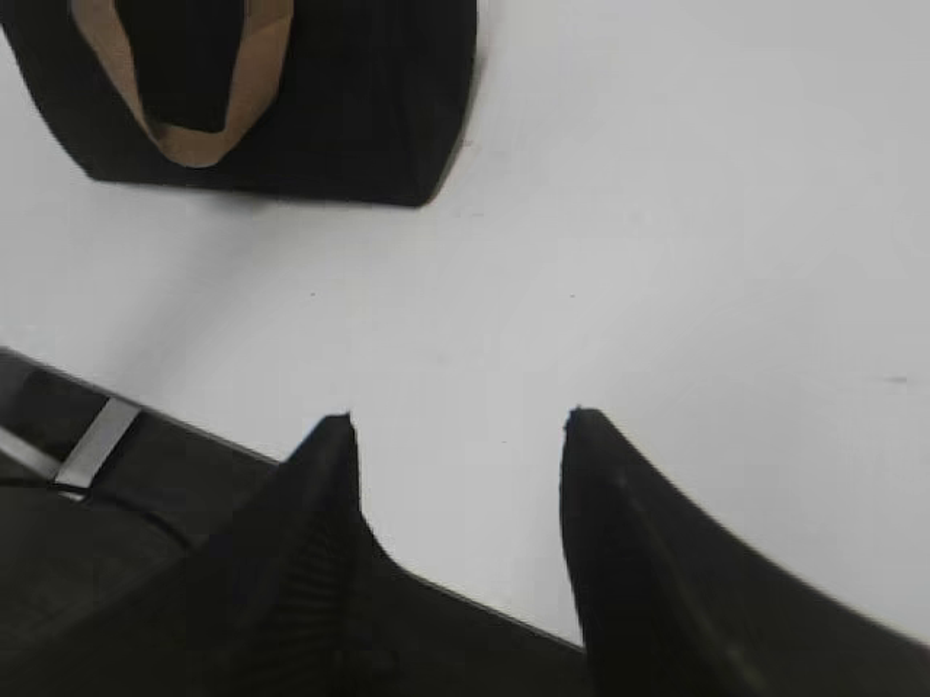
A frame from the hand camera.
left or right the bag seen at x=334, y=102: left
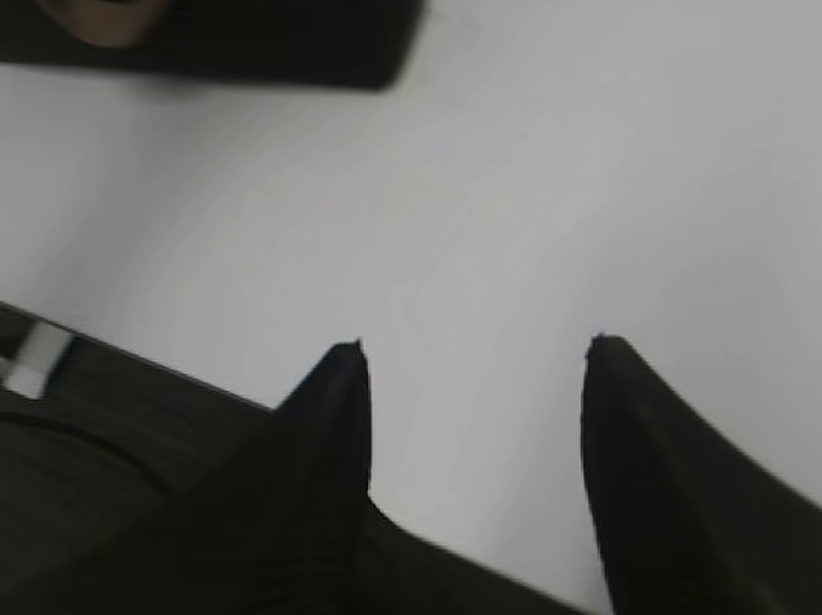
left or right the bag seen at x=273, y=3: left
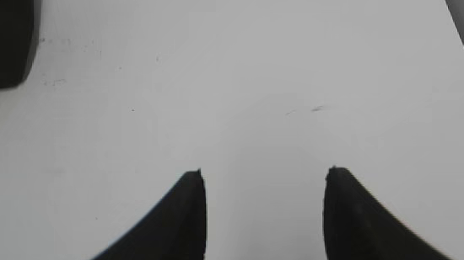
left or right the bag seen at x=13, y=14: left
